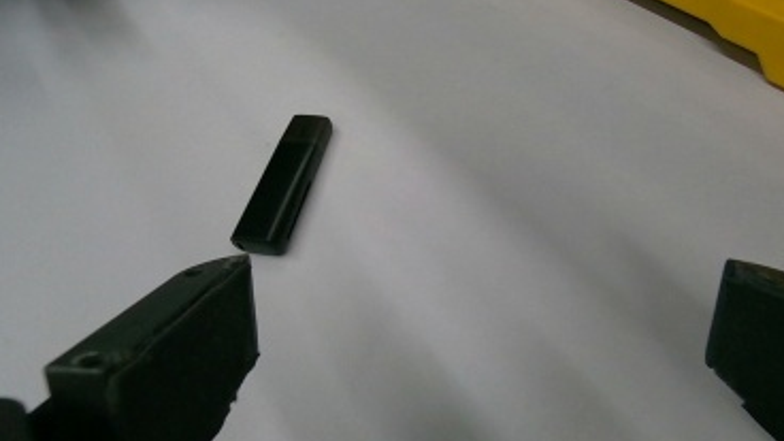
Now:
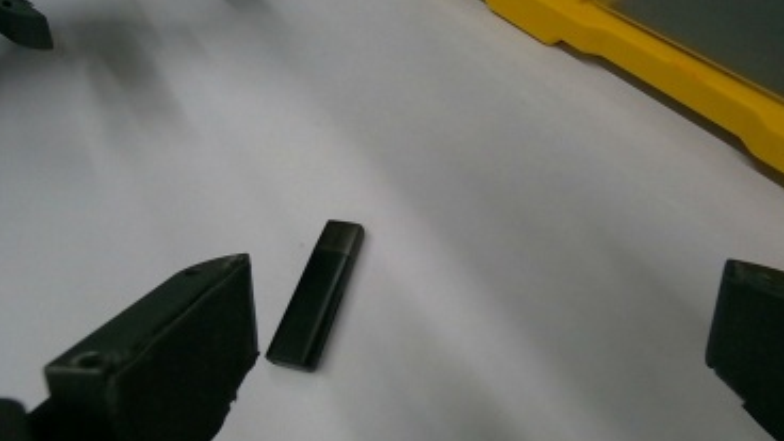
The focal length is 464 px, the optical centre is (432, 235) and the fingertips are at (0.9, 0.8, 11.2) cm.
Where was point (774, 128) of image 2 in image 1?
[741, 1]
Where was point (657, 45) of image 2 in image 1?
out of view
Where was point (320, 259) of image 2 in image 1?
[285, 150]
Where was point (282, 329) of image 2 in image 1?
[247, 212]
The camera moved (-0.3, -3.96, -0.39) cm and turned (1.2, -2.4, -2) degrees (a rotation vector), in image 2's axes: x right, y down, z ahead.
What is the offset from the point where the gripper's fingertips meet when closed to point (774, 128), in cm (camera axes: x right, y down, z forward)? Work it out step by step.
Match in image 1: (741, 1)
Lens distortion: small
With the camera's turn undone = (741, 1) rotated by (-1.2, 2.4, 2) degrees = (775, 18)
Disparity in y = 18 - 128 = -110 px
Pixels from centre = 18 - 235 = -217 px
Depth = (focal length × move down - pixels from centre × move ahead) / disparity = (464 × (-3.96) - (-217) × (-0.39)) / (-110) = (-1837.44 - 84.63) / (-110) = -1922.07 / (-110) = 17.5 cm
Right of the camera = (x - centre x) × depth / focal length = (774 - 432) × 17.5 / 464 = 12.9 cm
Down from the camera = (y - centre y) × depth / focal length = (128 - 235) × 17.5 / 464 = -4.0 cm
Offset = (right, down, depth) - fingertips = (12.9, -4.0, 17.5) - (0.9, 0.8, 11.2) = (12.0, -4.8, 6.3) cm
Is that point where the fingertips would close? no
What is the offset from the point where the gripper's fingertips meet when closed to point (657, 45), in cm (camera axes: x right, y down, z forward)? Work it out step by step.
Match in image 1: out of view, so can't triangulate
Estimated depth ≈ 20.3 cm
Right of the camera = (x - centre x) × depth / focal length = (657 - 432) × 20.3 / 464 = 9.8 cm
Down from the camera = (y - centre y) × depth / focal length = (45 - 235) × 20.3 / 464 = -8.3 cm
Offset = (right, down, depth) - fingertips = (9.8, -8.3, 20.3) - (0.9, 0.8, 11.2) = (8.9, -9.1, 9.1) cm
Is that point where the fingertips would close? no
